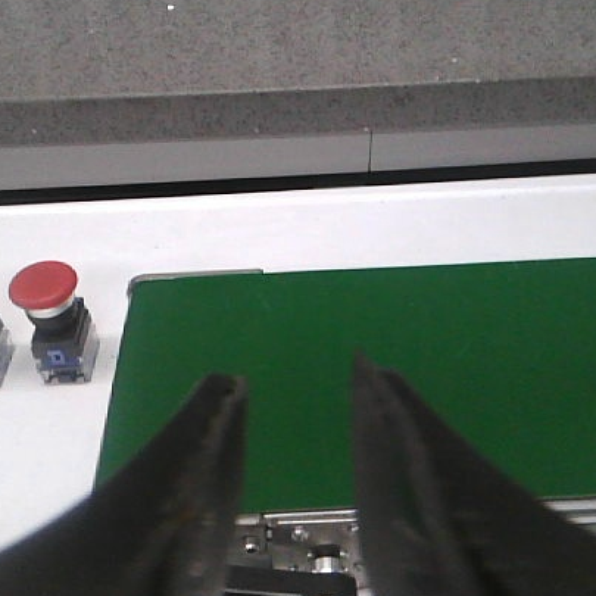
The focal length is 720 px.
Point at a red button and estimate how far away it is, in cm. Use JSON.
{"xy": [41, 284], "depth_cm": 41.6}
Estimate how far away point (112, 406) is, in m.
0.362
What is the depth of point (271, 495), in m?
0.321
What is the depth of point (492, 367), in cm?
36.9
